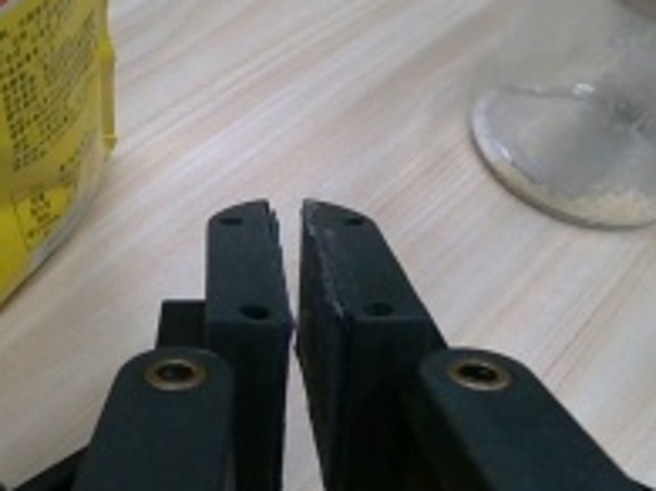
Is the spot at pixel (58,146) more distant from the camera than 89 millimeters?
Yes

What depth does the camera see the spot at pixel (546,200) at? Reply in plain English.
About 252 millimeters from the camera.

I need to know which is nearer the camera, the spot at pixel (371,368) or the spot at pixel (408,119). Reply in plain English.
The spot at pixel (371,368) is nearer.

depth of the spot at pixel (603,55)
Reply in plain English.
Its depth is about 225 millimeters.

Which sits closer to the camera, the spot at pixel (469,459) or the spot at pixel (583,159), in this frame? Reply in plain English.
It looks like the spot at pixel (469,459) is nearer.

